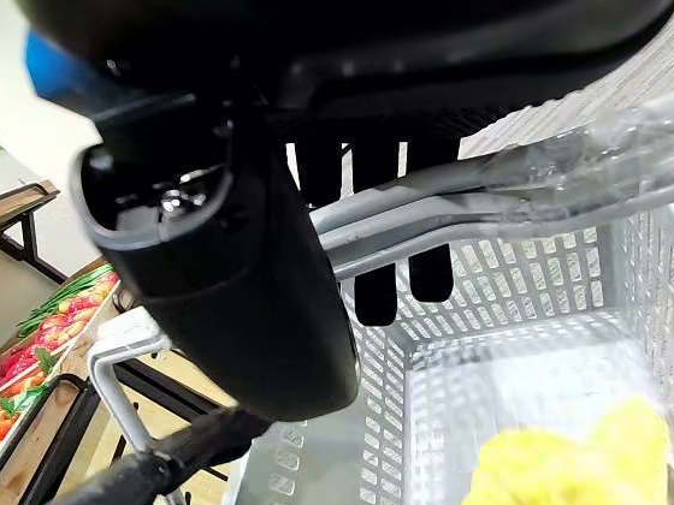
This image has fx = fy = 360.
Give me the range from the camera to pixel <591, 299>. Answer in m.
Approximately 0.322 metres

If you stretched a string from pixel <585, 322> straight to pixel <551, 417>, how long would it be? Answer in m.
Approximately 0.093 metres

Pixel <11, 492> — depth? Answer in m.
Approximately 0.539 metres

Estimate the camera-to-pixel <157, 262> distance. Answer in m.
Approximately 0.059 metres

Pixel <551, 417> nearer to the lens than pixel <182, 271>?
No

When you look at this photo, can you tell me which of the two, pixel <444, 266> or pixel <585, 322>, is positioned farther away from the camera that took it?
Pixel <585, 322>

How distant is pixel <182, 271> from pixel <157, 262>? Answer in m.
Approximately 0.004 metres

